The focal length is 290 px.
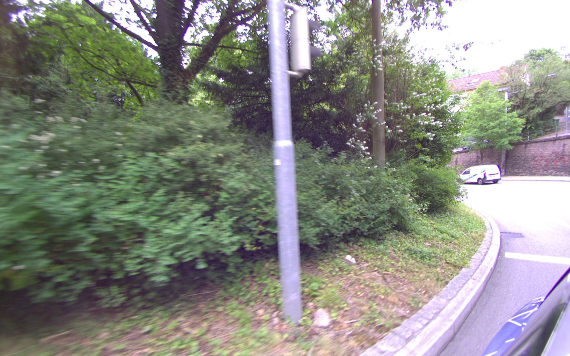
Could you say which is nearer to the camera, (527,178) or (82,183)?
(82,183)

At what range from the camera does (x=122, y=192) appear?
2.80 m

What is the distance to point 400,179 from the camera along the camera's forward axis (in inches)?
266

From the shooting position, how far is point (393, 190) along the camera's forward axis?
633 centimetres

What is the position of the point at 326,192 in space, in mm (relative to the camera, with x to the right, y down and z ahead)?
(713, 270, 4602)

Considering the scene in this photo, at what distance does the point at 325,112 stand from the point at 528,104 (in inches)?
1621

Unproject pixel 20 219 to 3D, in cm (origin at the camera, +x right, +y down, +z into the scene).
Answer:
(-195, 32, 220)

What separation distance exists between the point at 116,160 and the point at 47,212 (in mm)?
859

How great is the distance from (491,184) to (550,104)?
65.7 ft

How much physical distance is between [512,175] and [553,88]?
1304 centimetres

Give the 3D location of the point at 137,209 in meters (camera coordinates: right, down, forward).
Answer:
(-1.34, 0.31, 2.74)

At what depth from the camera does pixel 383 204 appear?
516 centimetres

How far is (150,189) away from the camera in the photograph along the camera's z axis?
305 centimetres

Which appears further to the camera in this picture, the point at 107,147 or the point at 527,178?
the point at 527,178

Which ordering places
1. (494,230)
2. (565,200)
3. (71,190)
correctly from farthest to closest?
(565,200) → (494,230) → (71,190)

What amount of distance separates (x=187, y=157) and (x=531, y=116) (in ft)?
162

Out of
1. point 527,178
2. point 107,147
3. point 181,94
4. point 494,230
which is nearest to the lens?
point 107,147

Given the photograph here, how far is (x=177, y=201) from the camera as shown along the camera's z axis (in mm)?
2995

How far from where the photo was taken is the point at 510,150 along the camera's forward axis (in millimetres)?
34330

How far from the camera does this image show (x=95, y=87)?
2927 mm

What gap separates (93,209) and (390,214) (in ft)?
16.9

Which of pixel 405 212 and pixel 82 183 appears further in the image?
pixel 405 212

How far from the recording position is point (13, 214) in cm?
193
